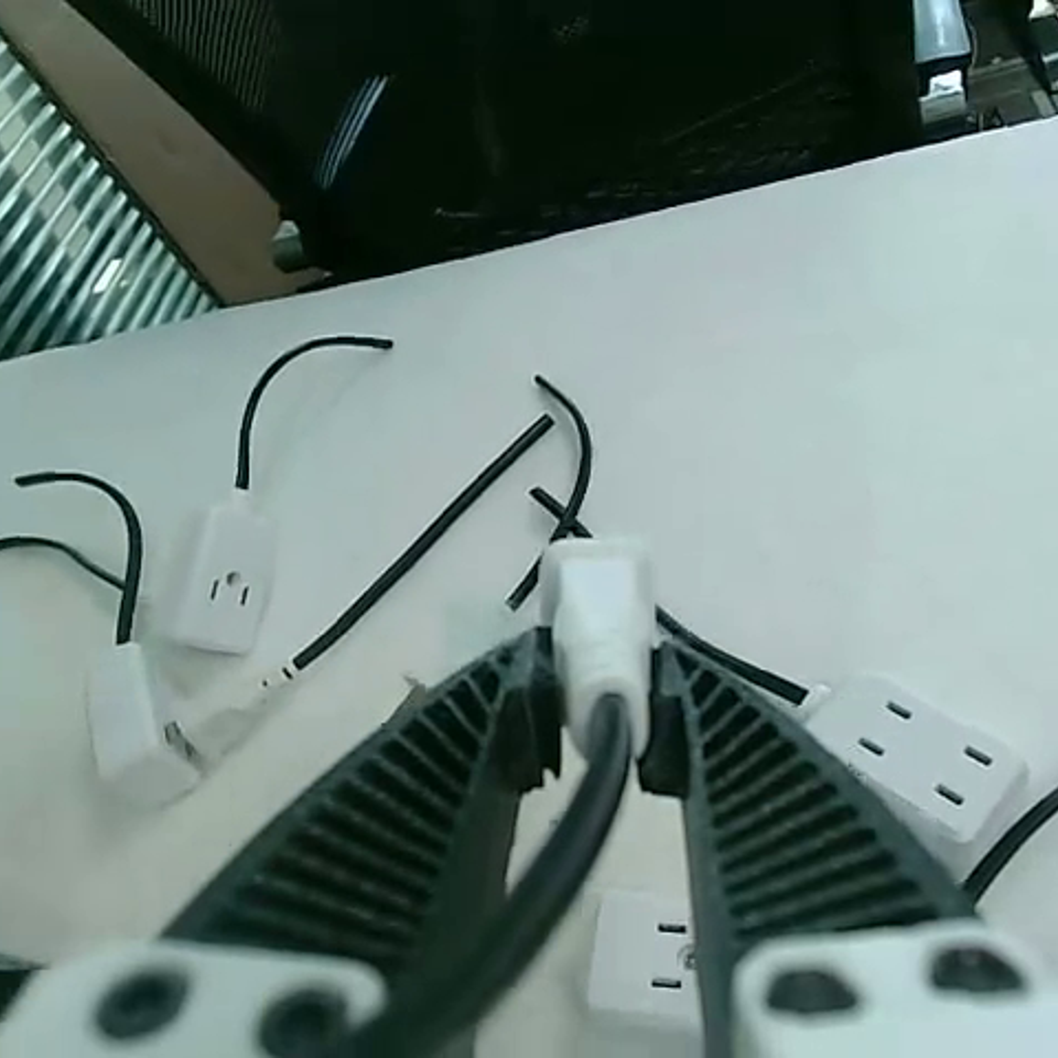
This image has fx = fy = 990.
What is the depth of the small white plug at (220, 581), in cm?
33.8
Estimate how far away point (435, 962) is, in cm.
8.2
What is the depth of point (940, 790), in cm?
23.3
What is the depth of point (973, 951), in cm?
7.8
